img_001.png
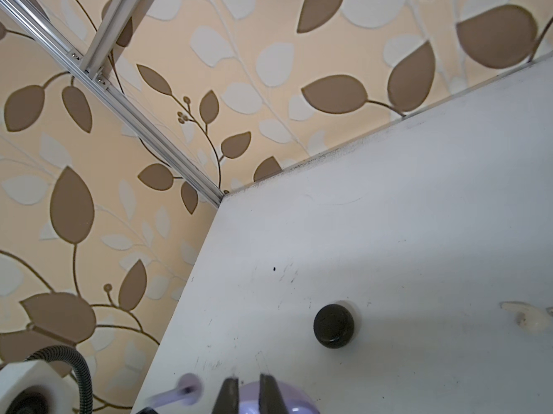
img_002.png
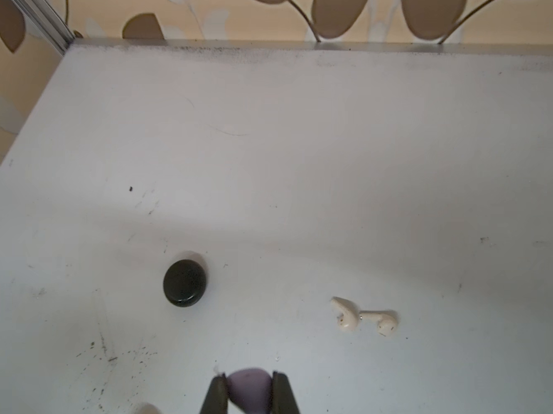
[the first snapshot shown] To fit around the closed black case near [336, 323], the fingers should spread 48 millimeters.
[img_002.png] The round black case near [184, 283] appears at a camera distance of 305 millimeters.
